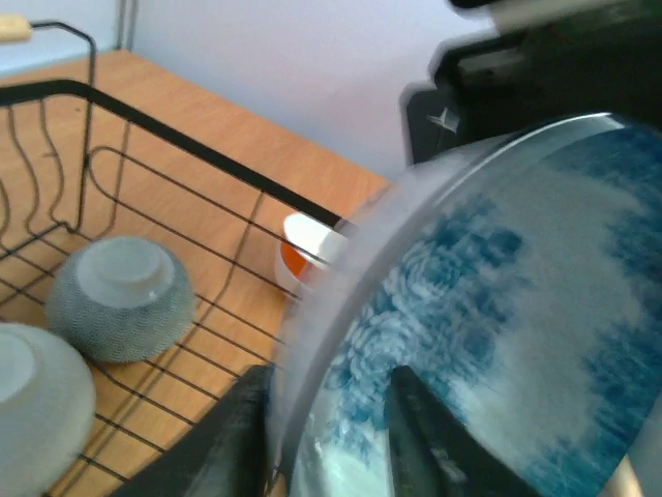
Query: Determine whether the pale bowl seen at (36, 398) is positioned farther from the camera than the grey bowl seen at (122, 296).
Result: nope
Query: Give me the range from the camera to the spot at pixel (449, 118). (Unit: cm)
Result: 15.8 centimeters
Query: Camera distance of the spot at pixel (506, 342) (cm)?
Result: 13.5 centimeters
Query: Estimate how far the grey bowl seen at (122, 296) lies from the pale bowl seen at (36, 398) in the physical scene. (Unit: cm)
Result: 9.1 centimeters
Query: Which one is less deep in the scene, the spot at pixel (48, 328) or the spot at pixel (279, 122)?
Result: the spot at pixel (48, 328)
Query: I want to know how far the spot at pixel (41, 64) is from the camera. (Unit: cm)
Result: 63.7 centimeters
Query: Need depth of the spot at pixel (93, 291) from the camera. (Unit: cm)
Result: 29.6 centimeters
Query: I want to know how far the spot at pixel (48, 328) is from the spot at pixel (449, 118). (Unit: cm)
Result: 34.7 centimeters
